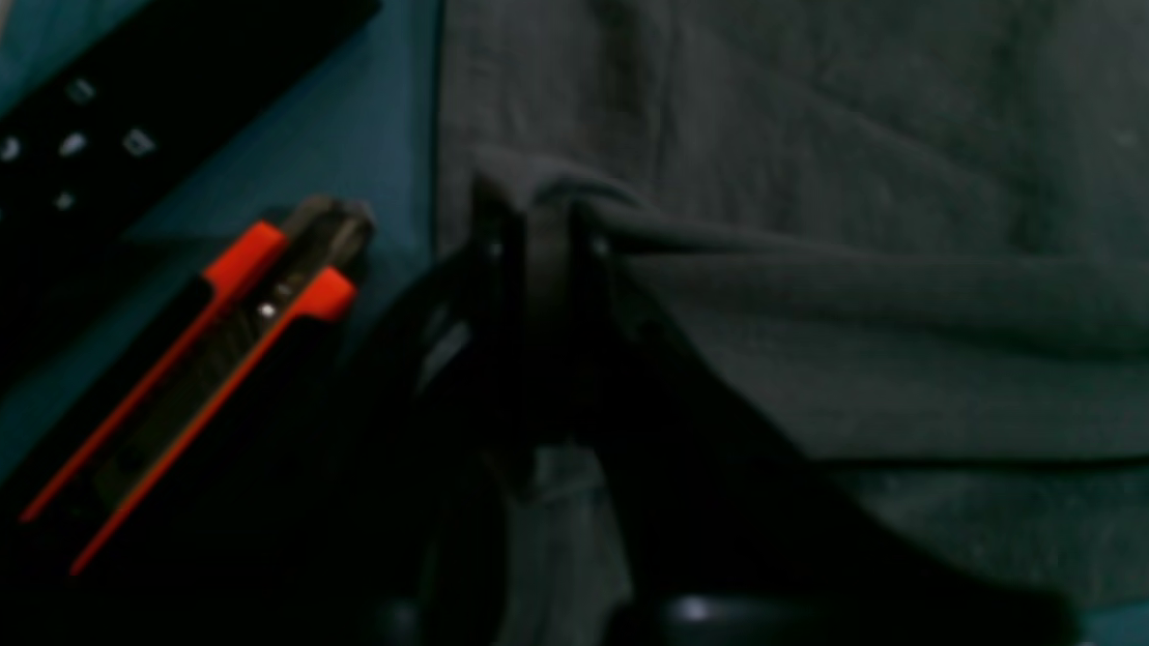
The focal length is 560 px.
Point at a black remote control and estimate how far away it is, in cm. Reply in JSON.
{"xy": [70, 172], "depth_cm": 13.3}
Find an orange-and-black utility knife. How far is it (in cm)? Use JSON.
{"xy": [205, 368], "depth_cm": 12.3}
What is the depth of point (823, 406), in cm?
14.2
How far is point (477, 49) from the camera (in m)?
0.151
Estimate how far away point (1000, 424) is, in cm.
14.6
